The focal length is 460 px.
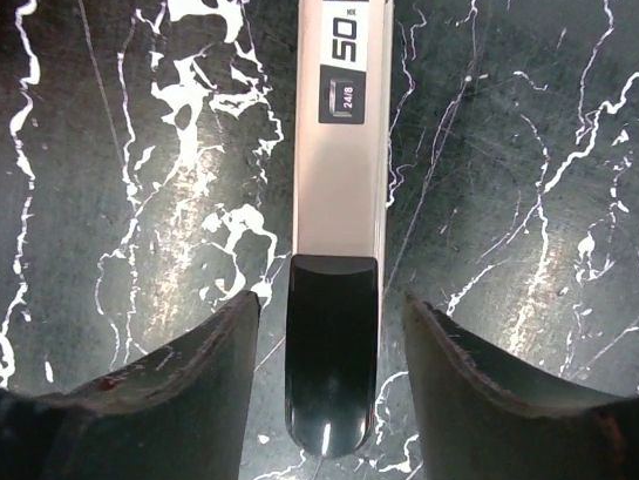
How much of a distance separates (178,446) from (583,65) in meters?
0.173

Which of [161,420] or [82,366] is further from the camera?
[82,366]

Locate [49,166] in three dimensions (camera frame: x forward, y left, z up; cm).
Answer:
(18.5, 10.7, 2.9)

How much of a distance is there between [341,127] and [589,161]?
0.102m

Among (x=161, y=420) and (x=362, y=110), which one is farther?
(x=362, y=110)

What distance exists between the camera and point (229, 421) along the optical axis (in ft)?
0.334

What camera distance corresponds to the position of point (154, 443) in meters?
0.061

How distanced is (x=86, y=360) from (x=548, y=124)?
0.216 m

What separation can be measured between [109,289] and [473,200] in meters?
0.154

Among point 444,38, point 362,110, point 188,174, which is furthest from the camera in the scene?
point 188,174

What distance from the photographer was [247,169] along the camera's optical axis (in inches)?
7.04

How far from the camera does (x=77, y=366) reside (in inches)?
8.25

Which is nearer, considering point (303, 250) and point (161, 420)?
point (161, 420)

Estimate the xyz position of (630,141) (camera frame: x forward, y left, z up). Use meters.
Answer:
(0.164, -0.115, 0.036)

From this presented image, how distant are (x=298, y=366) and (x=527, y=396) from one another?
78mm

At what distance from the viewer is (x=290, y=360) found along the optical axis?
134mm

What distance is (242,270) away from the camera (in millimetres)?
190

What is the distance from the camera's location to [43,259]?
196 mm

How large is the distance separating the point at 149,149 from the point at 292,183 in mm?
57

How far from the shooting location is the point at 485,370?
0.266 feet

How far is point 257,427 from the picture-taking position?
0.692 ft

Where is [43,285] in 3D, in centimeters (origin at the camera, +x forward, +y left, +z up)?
(20.0, 11.8, -2.0)

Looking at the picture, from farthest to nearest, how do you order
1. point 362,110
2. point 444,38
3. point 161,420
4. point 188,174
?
1. point 188,174
2. point 444,38
3. point 362,110
4. point 161,420
